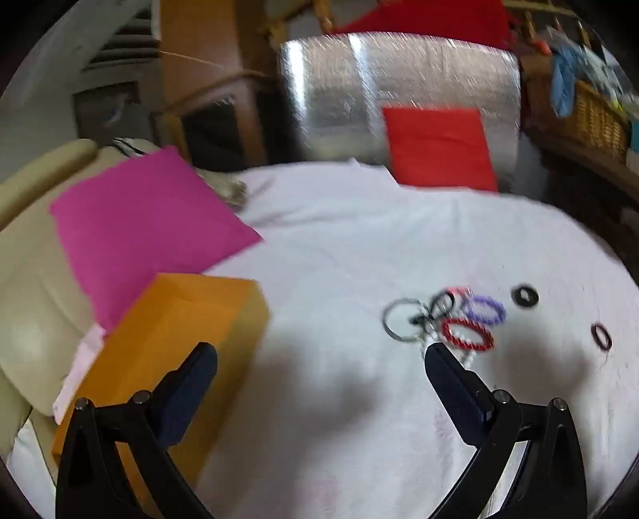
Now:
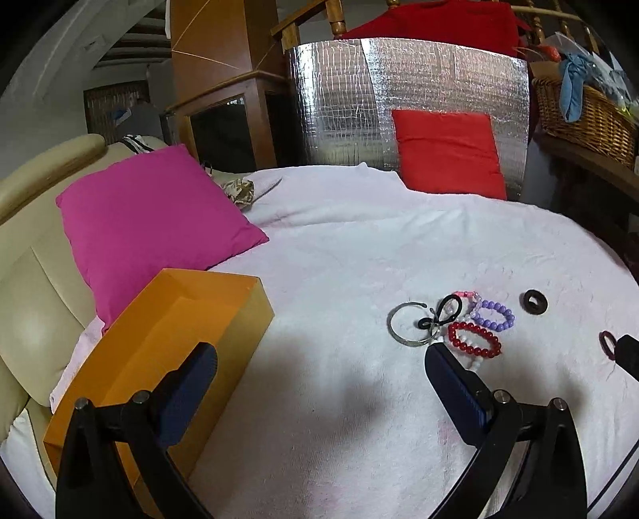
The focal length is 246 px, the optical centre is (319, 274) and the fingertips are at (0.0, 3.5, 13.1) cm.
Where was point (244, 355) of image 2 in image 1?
[243, 356]
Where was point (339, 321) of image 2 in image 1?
[335, 319]
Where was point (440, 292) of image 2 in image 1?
[433, 288]
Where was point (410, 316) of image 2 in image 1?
[404, 312]
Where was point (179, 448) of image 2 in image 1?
[180, 449]
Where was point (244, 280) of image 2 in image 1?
[241, 283]
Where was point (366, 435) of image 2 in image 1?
[364, 429]
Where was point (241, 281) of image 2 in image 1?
[237, 284]
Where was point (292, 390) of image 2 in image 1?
[292, 389]
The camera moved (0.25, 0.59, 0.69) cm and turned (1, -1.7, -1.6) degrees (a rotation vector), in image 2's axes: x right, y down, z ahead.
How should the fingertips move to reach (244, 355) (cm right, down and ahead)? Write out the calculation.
Match in image 1: (243, 356)
Lens distortion: small
Corrected for the turn = (243, 356) rotated by (-1, 1.7, 1.6) degrees = (248, 358)
Parallax in x = 248 − 244 = 4 px, too small to triangulate
Estimated depth ≈ 24.8 cm
Right of the camera ≈ -8.1 cm
Down from the camera ≈ 8.8 cm
From the fingertips = (right, down, depth) − fingertips = (-8.1, 8.8, 24.8) − (0.0, 3.5, 13.1) = (-8.1, 5.3, 11.7) cm
Between the fingers? no
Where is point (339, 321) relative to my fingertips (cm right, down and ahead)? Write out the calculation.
Match in image 1: (335, 319)
Lens distortion: small
Corrected for the turn = (335, 319) rotated by (-1, 1.7, 1.6) degrees = (341, 324)
Parallax in y = 324 − 321 = 3 px, too small to triangulate
Estimated depth ≈ 29.3 cm
Right of the camera = (x − centre x) × depth / focal length = (339 − 319) × 29.3 / 246 = 2.4 cm
Down from the camera = (y − centre y) × depth / focal length = (321 − 274) × 29.3 / 246 = 5.6 cm
From the fingertips = (right, down, depth) − fingertips = (2.4, 5.6, 29.3) − (0.0, 3.5, 13.1) = (2.4, 2.1, 16.2) cm
Between the fingers? no
